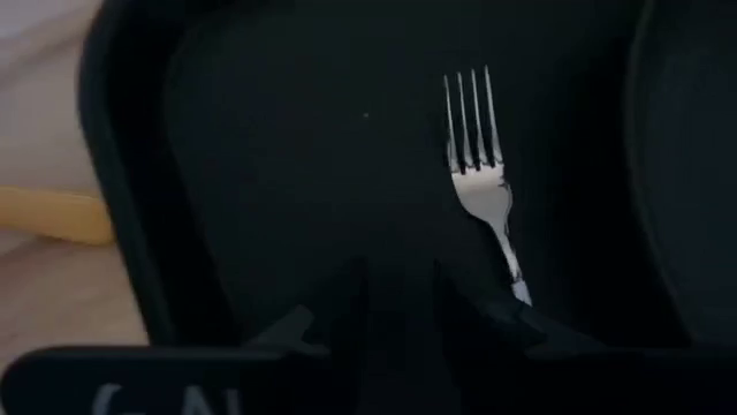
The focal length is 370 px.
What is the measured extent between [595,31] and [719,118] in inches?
2.04

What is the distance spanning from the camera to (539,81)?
0.134 meters

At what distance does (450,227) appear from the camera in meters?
0.125

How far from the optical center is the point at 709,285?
11.9 centimetres

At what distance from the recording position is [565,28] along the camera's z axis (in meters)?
0.137

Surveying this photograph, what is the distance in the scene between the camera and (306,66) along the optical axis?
13.5cm

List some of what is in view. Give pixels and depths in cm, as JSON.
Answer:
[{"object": "fork", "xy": [475, 150], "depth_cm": 12.9}]

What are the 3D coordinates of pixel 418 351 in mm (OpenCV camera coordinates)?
(15, 45, 119)

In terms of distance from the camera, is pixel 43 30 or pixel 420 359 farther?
pixel 43 30

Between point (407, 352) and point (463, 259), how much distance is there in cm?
3.5

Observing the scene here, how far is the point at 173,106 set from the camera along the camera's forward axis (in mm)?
133

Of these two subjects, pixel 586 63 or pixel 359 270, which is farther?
pixel 586 63

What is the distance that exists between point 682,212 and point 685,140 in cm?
2.6

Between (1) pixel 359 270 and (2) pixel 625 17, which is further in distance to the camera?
(2) pixel 625 17

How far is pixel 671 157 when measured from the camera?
127mm

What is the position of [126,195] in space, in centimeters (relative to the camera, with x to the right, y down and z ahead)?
(-7.5, -0.5, 11.3)

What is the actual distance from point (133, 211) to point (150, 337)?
3.8cm

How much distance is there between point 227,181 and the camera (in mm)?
128
